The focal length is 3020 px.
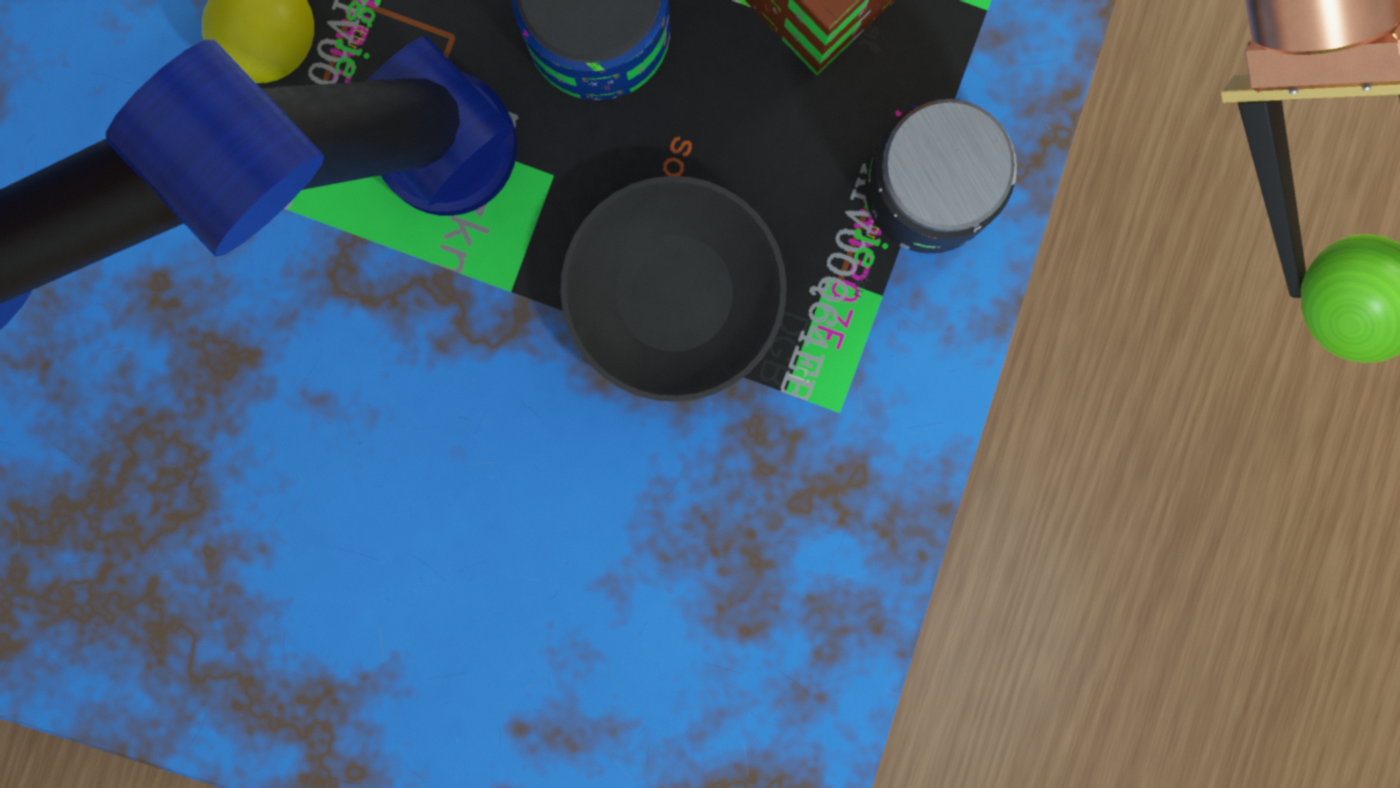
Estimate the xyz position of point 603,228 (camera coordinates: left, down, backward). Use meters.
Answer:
(0.049, -0.085, -1.544)

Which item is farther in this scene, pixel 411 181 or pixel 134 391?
pixel 134 391

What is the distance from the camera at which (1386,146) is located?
2318mm

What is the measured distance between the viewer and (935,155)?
1442 millimetres

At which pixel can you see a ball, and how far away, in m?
(261, 34), 1.515 m

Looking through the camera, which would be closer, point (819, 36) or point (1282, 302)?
point (819, 36)

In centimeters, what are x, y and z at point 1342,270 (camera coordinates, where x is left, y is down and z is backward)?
(-29.9, -5.7, -140.5)

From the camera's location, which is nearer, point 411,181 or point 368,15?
point 411,181

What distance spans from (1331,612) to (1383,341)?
937 millimetres

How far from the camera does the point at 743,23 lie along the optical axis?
1.570m

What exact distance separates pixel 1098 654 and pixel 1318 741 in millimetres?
180

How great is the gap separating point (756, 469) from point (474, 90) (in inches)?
10.15

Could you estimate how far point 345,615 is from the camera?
1.562 metres

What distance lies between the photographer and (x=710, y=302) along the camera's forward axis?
1.562 meters

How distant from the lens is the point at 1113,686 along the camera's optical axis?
7.571ft

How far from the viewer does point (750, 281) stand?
5.098 feet

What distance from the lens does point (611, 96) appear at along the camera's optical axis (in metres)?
1.553

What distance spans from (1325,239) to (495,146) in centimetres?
103.0
